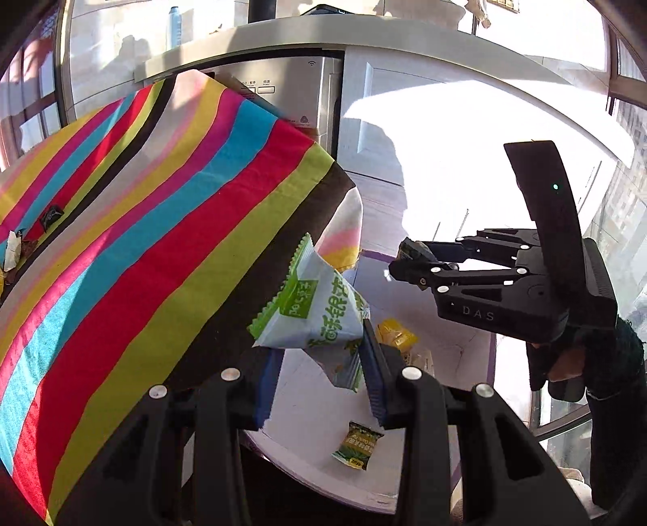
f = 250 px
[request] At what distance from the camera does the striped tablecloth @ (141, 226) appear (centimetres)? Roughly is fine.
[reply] ~22 cm
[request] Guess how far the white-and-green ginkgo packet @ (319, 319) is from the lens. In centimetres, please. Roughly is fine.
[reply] ~10 cm
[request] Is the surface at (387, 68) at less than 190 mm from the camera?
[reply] nope
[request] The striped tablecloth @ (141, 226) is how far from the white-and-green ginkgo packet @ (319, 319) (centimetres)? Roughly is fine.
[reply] ~24 cm
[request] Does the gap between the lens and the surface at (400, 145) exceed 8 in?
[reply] yep
